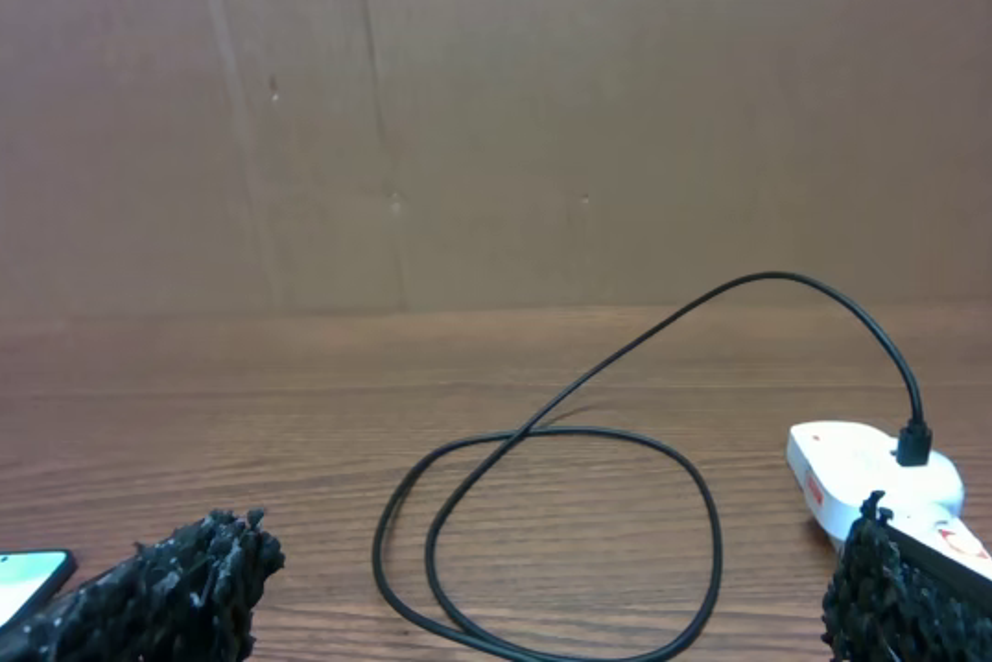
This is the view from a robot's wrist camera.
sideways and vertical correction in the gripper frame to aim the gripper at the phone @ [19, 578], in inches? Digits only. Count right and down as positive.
(-11.3, 7.2)
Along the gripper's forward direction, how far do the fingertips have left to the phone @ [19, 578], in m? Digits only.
0.160
